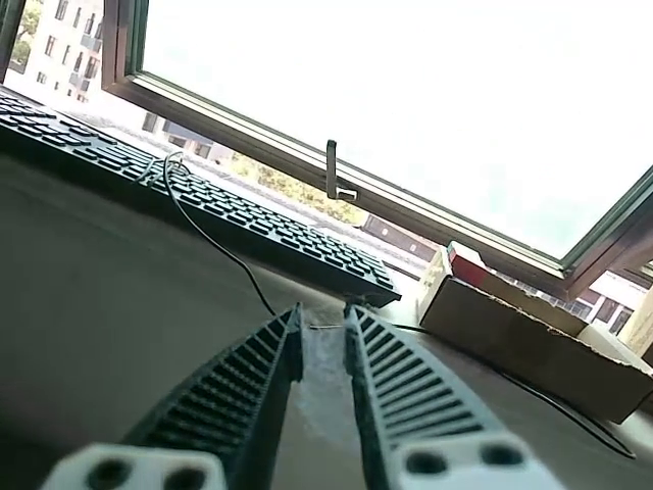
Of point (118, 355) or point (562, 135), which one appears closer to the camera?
point (118, 355)

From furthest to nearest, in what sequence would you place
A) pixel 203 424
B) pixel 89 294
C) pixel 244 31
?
pixel 244 31, pixel 89 294, pixel 203 424

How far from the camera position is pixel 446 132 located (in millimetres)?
701

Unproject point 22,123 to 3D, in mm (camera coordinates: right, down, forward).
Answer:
(-241, -97, 366)

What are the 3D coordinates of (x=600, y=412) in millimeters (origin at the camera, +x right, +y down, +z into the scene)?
(223, 137, 376)

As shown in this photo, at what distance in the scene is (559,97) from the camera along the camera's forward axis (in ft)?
2.078

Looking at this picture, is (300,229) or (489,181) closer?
(300,229)

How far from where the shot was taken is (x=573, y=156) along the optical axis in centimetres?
67.9

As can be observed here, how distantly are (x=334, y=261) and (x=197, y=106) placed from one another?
48.2cm

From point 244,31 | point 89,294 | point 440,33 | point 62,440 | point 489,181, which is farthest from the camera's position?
point 489,181

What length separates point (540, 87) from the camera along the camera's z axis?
2.072 ft

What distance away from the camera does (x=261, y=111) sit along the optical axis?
2.466ft

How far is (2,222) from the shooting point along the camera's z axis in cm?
37.9

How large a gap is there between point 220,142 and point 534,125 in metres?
0.480

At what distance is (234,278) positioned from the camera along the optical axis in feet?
1.242

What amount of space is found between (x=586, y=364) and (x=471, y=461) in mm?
348

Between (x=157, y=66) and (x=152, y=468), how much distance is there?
78.6 cm

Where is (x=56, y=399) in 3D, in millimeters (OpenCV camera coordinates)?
(-254, 145, 434)

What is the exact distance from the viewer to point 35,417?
1.436 ft

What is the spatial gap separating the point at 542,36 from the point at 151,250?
543 mm

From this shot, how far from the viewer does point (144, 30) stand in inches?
27.85

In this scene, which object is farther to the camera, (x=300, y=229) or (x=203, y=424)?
(x=300, y=229)

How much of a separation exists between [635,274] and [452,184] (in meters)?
0.452
